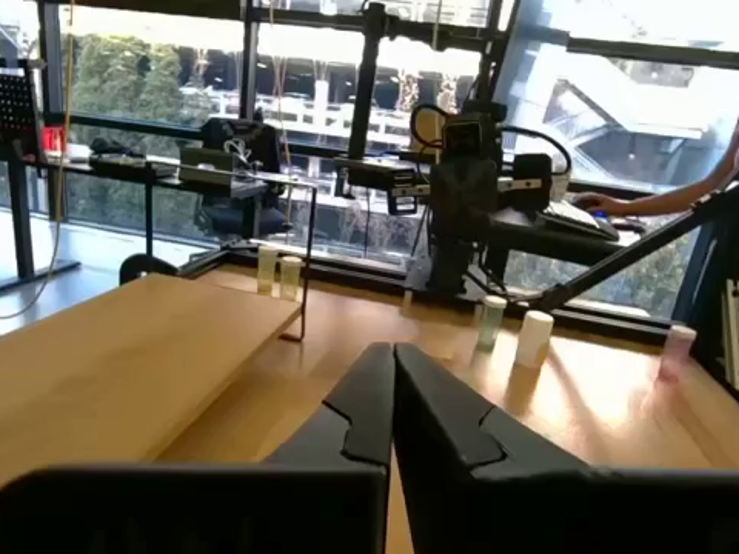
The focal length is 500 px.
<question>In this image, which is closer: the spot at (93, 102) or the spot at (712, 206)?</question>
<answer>the spot at (712, 206)</answer>
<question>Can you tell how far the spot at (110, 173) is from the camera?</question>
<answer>2.34 meters</answer>
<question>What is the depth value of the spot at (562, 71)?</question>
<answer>2.70 meters</answer>
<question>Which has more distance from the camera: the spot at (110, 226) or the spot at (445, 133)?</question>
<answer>the spot at (110, 226)</answer>
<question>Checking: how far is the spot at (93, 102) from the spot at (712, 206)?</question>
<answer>3.90 meters</answer>
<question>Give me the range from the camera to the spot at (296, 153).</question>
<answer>3.41 meters</answer>
